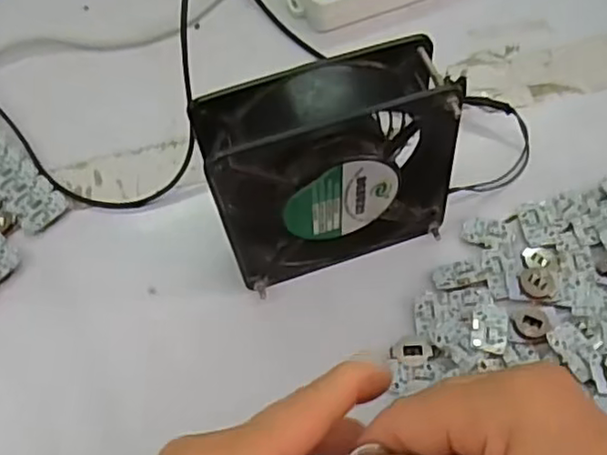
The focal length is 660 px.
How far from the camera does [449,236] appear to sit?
1.239 ft

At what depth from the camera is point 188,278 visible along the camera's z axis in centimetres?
38.6

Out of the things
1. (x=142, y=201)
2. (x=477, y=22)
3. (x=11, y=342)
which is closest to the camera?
(x=11, y=342)

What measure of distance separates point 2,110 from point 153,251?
171 mm

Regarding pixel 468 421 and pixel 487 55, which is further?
pixel 487 55

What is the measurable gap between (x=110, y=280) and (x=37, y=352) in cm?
5.4

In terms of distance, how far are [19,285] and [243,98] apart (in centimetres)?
18.9

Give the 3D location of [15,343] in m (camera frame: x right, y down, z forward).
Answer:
(-0.160, 0.065, 0.376)

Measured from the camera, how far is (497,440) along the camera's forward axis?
19.8cm

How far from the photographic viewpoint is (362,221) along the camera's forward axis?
13.82 inches

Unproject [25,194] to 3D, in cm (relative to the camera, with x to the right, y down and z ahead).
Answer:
(-17.5, -2.1, 42.3)

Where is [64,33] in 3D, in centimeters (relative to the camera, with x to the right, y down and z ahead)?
(-18.1, -14.7, 50.9)

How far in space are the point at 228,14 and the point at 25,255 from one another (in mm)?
232

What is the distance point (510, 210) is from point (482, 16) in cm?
17.3

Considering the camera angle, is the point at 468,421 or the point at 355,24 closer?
the point at 468,421

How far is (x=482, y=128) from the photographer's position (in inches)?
16.79

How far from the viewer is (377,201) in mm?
341

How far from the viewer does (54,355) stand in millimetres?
368

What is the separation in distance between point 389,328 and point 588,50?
25.0cm

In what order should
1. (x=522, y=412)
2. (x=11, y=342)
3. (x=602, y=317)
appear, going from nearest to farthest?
(x=522, y=412) → (x=602, y=317) → (x=11, y=342)

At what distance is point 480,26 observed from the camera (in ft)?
1.55

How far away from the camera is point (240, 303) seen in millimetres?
373
